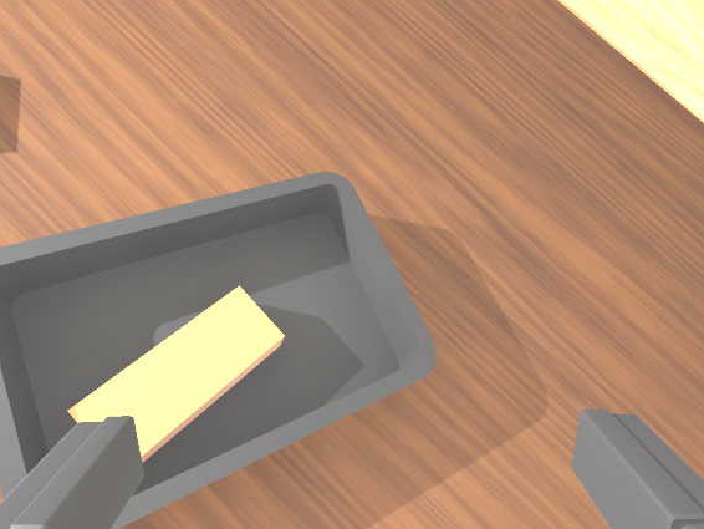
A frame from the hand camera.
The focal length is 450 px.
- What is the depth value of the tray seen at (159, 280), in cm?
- approximately 18.4 centimeters
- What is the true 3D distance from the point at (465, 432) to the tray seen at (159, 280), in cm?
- approximately 14.6 centimeters
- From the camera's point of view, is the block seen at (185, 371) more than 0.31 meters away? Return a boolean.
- false
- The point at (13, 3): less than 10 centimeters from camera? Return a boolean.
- false
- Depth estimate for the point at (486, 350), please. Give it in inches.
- approximately 8.5 inches
